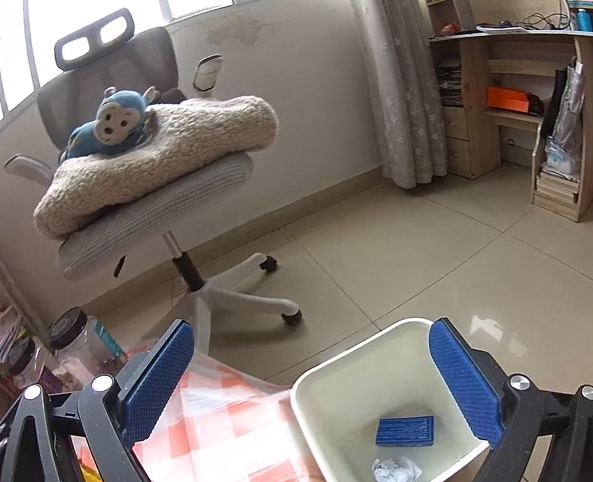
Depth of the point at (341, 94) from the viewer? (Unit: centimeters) about 124.4 centimeters
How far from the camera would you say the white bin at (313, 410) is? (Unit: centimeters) about 36.4 centimeters
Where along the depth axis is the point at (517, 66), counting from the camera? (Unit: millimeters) about 857 millimeters
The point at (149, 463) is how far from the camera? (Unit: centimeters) about 28.2 centimeters
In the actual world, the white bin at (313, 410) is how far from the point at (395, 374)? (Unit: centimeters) about 14.2 centimeters
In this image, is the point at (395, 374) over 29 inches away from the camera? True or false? false
